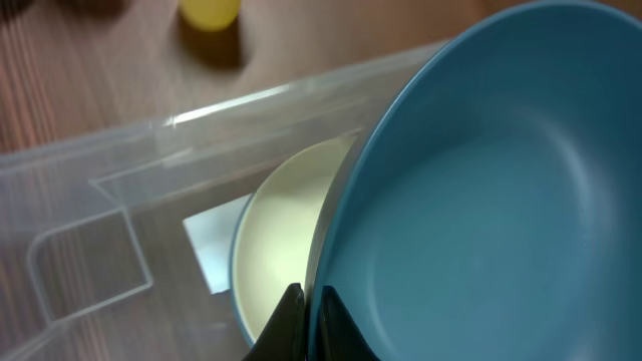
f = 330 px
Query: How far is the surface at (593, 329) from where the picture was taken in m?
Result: about 0.158 m
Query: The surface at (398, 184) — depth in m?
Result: about 0.125 m
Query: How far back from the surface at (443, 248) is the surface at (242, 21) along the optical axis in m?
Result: about 0.197 m
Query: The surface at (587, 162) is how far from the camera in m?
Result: about 0.156 m
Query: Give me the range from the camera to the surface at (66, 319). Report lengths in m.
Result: about 0.251 m
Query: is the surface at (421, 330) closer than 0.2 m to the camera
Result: yes
